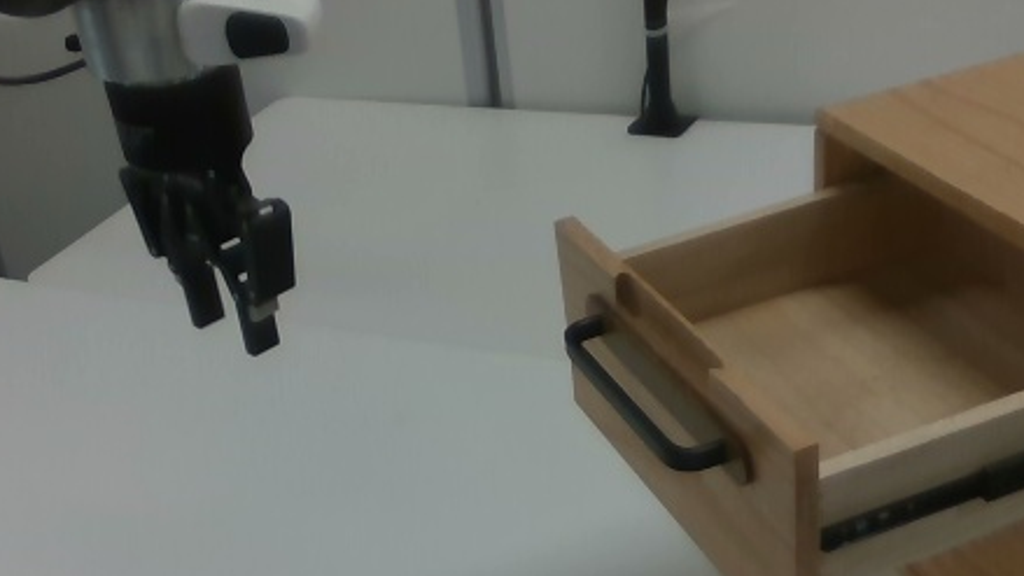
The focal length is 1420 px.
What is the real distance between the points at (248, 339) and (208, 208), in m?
0.08
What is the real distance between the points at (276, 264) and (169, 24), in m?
0.15
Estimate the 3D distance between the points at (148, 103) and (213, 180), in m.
0.06
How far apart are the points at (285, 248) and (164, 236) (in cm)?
9.4
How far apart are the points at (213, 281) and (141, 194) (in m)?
0.07
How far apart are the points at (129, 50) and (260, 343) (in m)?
0.19
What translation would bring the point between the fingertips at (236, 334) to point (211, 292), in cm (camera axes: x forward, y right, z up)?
1.1, -1.8, 2.7
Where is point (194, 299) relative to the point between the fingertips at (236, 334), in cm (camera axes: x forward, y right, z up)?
0.4, -2.7, 2.2
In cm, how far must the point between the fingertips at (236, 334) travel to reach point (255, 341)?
3.6
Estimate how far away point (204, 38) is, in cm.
74.4
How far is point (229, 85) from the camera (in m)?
0.78
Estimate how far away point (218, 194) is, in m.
0.80
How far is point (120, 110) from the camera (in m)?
0.78
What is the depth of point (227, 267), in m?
0.82
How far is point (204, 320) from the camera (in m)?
0.90
